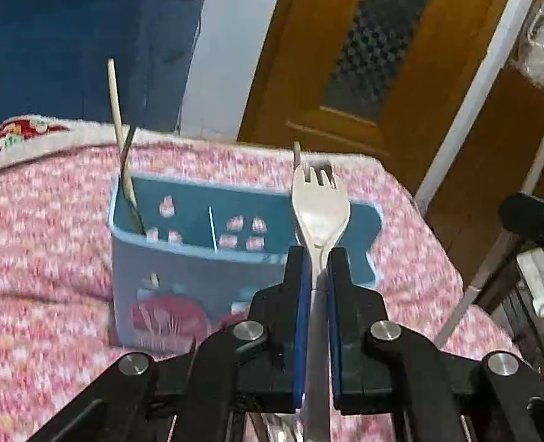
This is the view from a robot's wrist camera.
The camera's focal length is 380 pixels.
hey which is further back, the surface at x=347, y=310 or the surface at x=308, y=107
Farther: the surface at x=308, y=107

Tell me by how much the surface at x=538, y=82 is farther from the camera than the surface at x=353, y=297.
86.0 cm more distance.

Need depth of the surface at x=382, y=284 from the camera.
Somewhere near 38.0 cm.

Find the distance between the surface at x=349, y=116 and the camera.
Somewhere near 150.1 cm.

What's the camera's distance to the surface at x=146, y=368?
7.5 cm from the camera.

Based on this photo, what's the distance between the surface at x=349, y=116 and the surface at x=146, y=368?
About 154.1 cm.

